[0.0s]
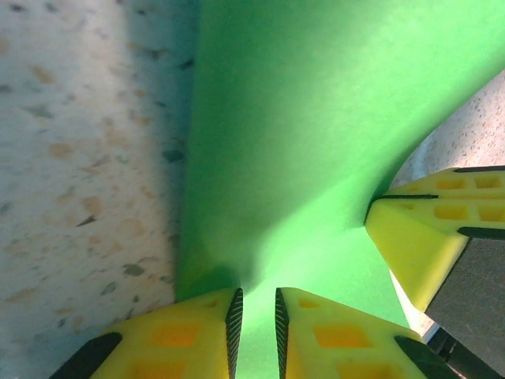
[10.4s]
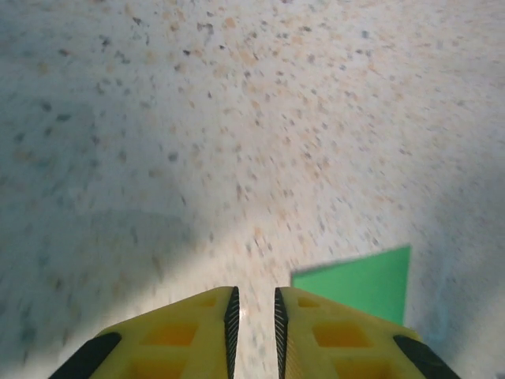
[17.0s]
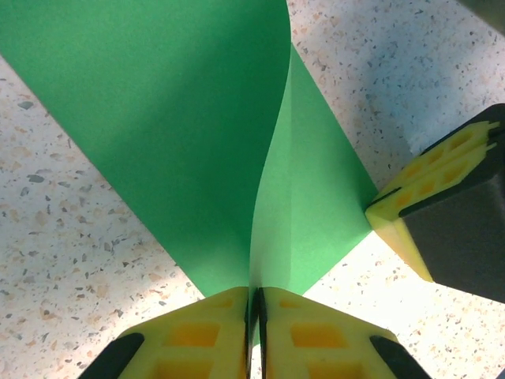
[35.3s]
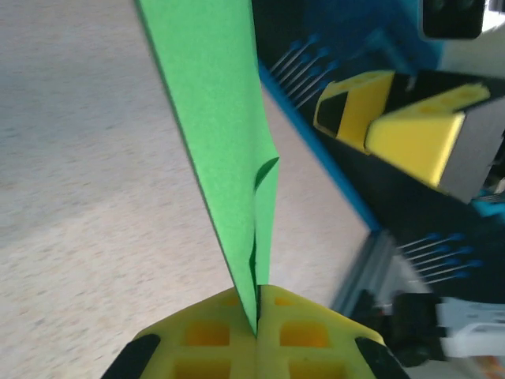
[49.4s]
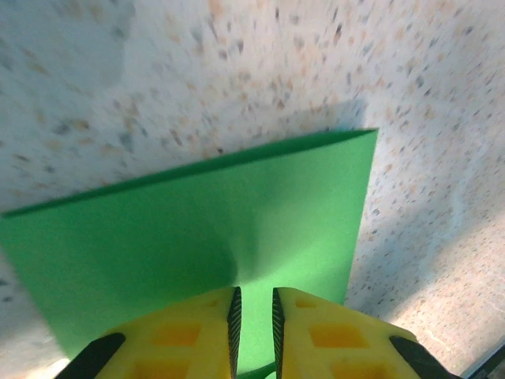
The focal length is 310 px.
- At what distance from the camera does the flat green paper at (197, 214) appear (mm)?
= 81
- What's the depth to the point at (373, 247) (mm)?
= 138
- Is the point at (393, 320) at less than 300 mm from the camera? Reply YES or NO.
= YES
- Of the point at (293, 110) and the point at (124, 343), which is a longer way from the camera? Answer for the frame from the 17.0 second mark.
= point at (293, 110)
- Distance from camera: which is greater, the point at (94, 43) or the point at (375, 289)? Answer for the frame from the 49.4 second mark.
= point at (375, 289)
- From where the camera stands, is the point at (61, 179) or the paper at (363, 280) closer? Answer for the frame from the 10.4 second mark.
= point at (61, 179)
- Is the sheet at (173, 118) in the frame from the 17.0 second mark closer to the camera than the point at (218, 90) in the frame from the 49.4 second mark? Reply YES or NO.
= NO
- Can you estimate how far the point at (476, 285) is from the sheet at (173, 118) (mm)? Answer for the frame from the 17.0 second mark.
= 135
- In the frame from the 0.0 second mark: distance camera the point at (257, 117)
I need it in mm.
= 69
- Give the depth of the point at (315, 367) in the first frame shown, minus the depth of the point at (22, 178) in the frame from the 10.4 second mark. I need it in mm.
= -24
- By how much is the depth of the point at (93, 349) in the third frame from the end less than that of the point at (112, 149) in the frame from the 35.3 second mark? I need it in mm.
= 276
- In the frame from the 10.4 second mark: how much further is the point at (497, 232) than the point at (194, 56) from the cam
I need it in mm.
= 171
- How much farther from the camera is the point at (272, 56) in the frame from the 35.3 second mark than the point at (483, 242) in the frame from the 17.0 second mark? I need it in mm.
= 641
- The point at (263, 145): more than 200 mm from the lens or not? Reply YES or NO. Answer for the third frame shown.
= NO
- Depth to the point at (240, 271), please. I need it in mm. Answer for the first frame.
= 89
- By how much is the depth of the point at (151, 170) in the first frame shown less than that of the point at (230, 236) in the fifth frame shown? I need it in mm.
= 28
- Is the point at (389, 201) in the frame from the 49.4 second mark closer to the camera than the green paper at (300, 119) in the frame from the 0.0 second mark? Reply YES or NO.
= NO
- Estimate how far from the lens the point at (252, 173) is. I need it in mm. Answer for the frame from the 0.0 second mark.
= 75
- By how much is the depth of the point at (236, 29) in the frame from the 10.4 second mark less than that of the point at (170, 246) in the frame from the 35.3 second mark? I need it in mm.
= 282
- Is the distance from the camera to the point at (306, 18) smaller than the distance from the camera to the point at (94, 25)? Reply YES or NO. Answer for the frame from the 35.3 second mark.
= NO
